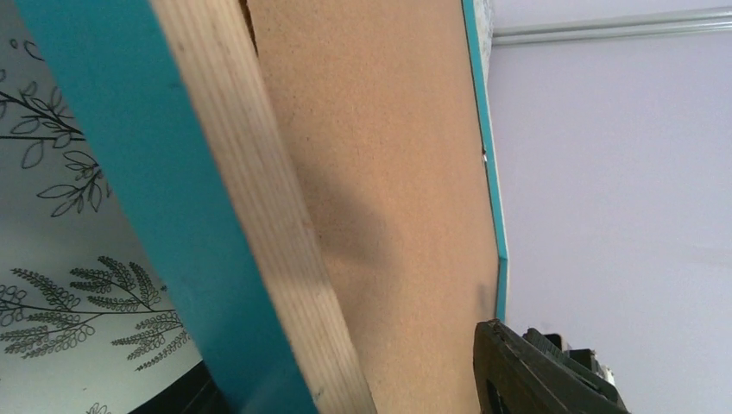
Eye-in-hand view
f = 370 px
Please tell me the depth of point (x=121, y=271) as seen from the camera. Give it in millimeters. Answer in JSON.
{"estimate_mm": 109}

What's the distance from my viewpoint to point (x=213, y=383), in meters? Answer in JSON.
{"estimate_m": 0.062}

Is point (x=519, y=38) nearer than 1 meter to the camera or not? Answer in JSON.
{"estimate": true}

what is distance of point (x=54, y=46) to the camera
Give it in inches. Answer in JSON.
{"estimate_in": 1.9}

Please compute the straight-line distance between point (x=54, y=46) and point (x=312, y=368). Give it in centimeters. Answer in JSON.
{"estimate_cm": 5.9}

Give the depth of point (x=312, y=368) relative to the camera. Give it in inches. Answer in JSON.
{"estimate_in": 2.4}

